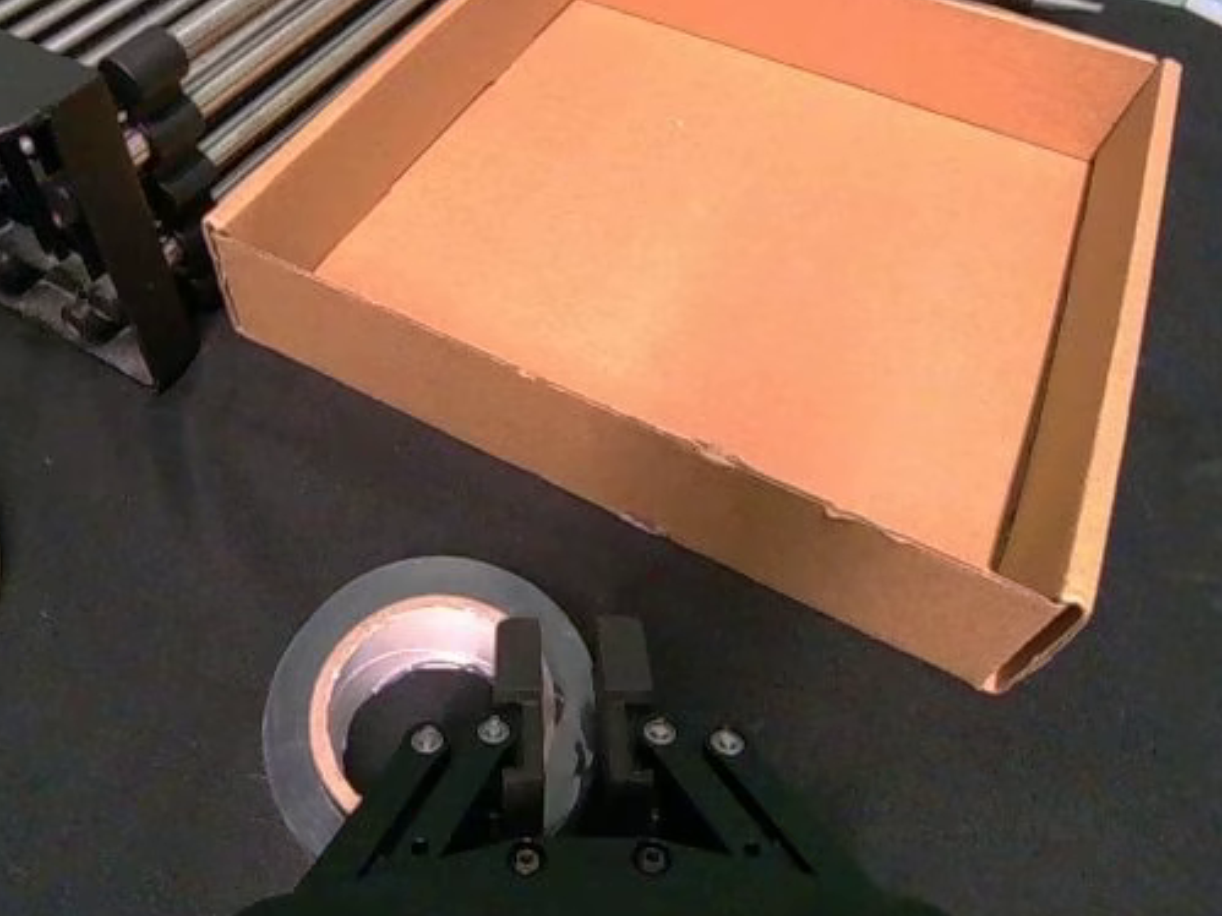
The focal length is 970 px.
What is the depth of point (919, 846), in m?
0.179
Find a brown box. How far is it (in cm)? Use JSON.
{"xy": [760, 241], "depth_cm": 28.1}
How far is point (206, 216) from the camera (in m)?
0.223
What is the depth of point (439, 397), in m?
0.225
